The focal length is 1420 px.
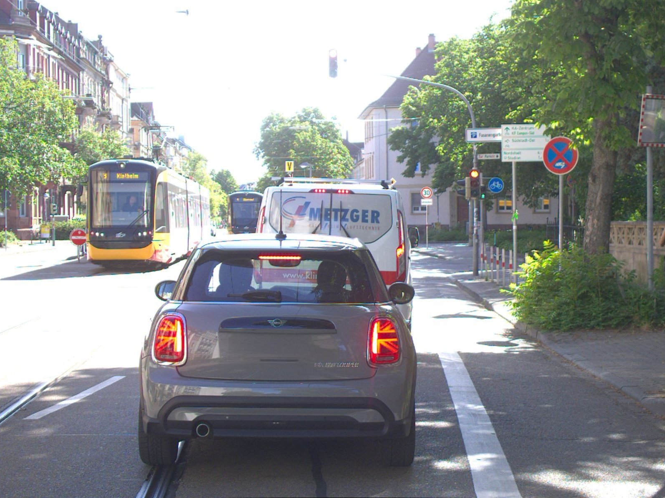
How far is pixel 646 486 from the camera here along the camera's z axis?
28.5 feet

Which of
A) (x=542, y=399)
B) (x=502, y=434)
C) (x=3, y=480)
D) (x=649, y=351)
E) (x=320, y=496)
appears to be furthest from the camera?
(x=649, y=351)

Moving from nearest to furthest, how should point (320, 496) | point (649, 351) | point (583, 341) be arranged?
point (320, 496)
point (649, 351)
point (583, 341)

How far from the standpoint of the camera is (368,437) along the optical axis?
26.9 feet

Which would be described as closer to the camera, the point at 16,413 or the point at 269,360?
the point at 269,360

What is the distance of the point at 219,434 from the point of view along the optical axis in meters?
8.28

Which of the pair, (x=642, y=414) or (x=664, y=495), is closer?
(x=664, y=495)

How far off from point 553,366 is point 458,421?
5023 millimetres

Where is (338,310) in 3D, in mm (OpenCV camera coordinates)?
(33, 363, 8398)

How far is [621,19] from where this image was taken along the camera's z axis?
20804 millimetres

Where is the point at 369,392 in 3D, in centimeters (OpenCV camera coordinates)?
(21, 83, 830)

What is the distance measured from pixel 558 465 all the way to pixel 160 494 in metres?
2.71

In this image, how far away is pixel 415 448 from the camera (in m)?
8.61

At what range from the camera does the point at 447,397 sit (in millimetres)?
12833

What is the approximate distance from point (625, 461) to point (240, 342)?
9.64 ft

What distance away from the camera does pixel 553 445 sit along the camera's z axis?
10197 millimetres

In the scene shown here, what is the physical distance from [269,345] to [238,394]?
1.13 feet

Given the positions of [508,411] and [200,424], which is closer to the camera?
[200,424]

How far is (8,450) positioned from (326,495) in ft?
8.55

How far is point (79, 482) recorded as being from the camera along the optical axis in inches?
329

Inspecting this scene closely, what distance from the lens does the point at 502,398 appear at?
12811 mm

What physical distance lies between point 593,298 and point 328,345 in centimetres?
1246

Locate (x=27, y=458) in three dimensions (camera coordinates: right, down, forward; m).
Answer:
(-1.96, 1.34, 9.16)
